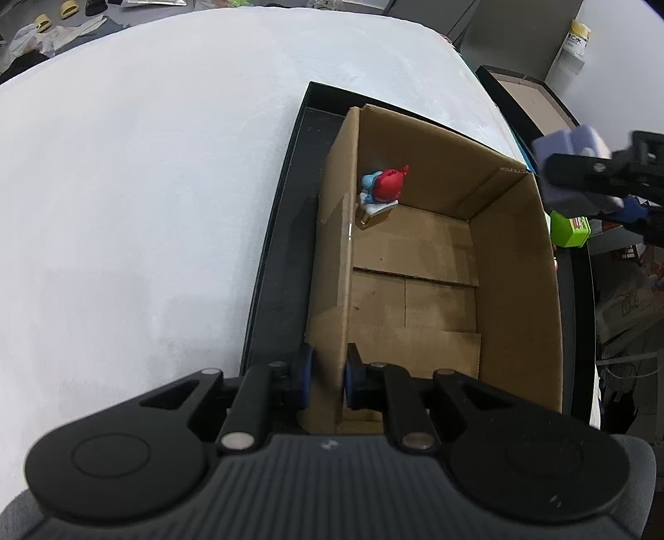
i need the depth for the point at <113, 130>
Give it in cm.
21.8 cm
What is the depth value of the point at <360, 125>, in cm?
18.6 cm
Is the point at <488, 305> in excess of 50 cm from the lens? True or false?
False
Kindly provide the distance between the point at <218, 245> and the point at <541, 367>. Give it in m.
0.256 m
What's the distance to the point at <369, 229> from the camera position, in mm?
248 mm
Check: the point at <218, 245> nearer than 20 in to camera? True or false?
True
